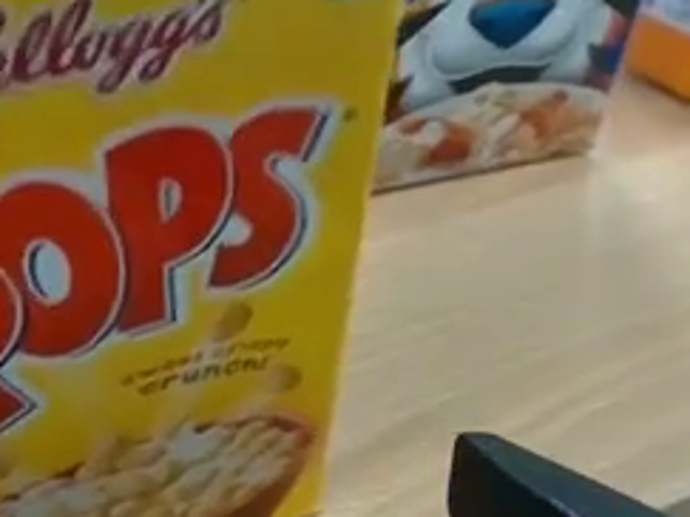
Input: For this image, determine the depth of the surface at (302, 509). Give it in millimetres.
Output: It's about 165 millimetres away.
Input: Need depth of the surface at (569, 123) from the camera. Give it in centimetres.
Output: About 26.0 centimetres from the camera.
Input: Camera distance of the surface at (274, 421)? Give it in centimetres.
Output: About 14.3 centimetres.
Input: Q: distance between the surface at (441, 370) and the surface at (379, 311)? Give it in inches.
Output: Looks like 0.8 inches.
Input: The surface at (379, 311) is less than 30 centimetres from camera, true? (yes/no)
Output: yes
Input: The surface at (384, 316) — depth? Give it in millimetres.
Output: About 212 millimetres from the camera.
